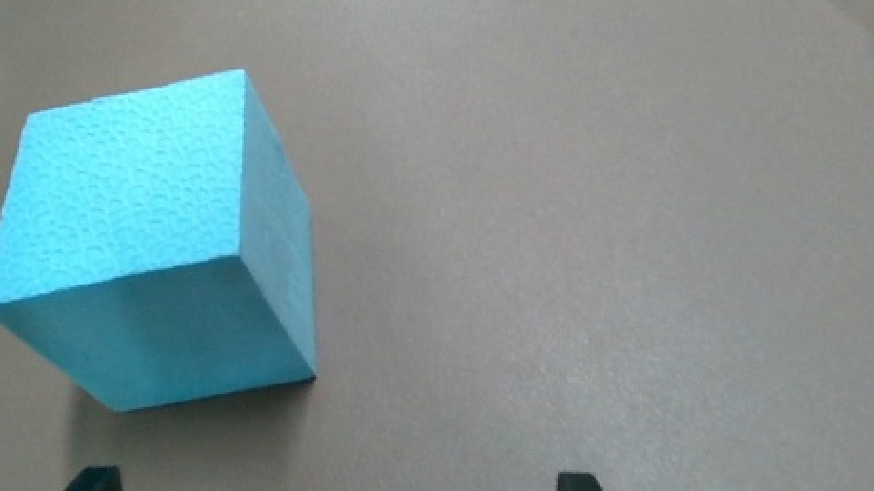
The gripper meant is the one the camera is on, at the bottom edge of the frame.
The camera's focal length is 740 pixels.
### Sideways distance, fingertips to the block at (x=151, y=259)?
It's 4.2 cm to the left.

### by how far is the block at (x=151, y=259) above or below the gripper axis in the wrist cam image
Jog 5.1 cm up.

